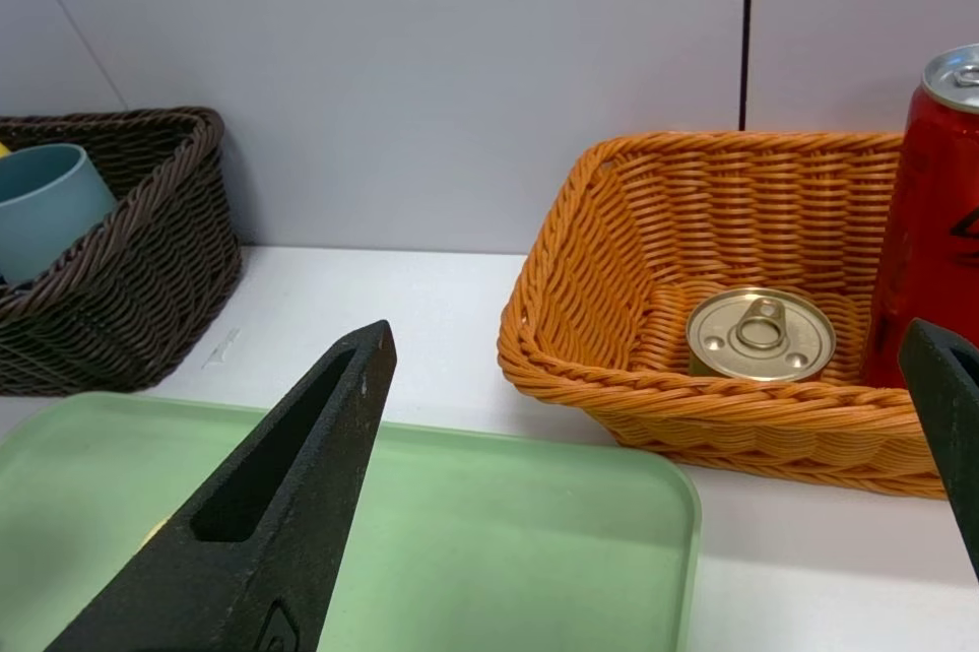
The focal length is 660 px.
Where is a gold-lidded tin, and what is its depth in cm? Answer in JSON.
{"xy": [761, 333], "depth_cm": 30.1}
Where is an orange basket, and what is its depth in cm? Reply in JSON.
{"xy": [698, 214], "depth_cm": 37.2}
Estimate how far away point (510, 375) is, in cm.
24.9
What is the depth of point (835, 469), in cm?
28.0
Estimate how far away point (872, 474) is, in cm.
27.7
